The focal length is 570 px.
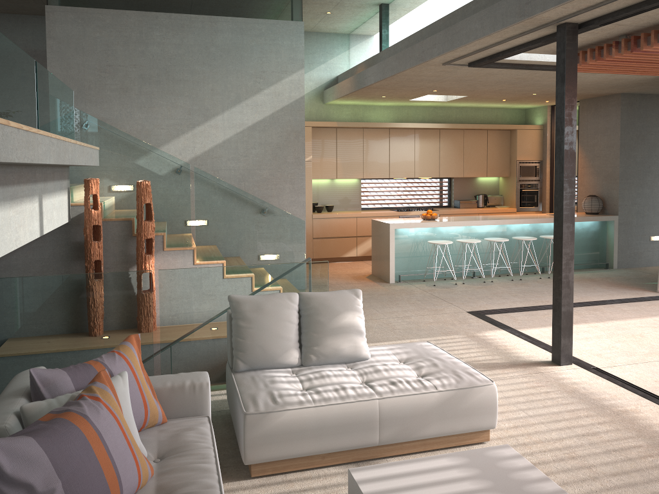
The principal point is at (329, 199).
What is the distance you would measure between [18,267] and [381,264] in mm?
4998

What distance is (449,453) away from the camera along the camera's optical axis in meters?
2.96

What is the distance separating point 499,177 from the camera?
1193 cm

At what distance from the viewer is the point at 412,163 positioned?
11.0 m

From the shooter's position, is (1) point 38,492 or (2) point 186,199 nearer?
(1) point 38,492

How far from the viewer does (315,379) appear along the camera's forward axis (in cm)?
360

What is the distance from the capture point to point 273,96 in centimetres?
791

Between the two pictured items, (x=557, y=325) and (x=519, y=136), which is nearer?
(x=557, y=325)

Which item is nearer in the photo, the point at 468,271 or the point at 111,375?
the point at 111,375

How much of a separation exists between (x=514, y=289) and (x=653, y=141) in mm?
4047

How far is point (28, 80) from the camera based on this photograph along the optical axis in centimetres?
394

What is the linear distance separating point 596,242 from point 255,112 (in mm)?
6180

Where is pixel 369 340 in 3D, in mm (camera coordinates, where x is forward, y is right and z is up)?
(5718, 404, -1421)

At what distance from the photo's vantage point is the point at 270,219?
664 cm

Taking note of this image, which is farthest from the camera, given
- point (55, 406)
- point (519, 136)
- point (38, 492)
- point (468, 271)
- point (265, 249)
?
point (519, 136)

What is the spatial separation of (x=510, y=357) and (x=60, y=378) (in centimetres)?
395

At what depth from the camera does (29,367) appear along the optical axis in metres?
4.08

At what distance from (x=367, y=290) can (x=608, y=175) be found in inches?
193

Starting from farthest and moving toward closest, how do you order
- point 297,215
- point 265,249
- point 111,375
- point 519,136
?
1. point 519,136
2. point 297,215
3. point 265,249
4. point 111,375

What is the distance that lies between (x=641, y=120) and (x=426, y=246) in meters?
4.35

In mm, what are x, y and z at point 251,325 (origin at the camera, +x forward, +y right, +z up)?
(3769, -518, -839)

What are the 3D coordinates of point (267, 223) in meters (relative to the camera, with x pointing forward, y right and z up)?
(6.63, -0.72, -0.28)

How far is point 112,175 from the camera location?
20.2 ft
